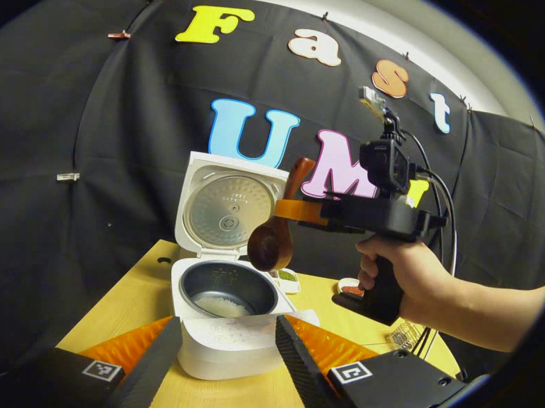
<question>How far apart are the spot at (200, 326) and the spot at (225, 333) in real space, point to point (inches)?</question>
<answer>1.4</answer>
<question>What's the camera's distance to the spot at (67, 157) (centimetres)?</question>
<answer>54.6</answer>
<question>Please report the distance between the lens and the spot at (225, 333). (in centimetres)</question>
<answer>24.3</answer>
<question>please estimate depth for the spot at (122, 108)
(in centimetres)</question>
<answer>63.3</answer>
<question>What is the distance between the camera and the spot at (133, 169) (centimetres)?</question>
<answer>71.1</answer>
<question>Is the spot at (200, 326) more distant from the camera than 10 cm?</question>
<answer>yes</answer>
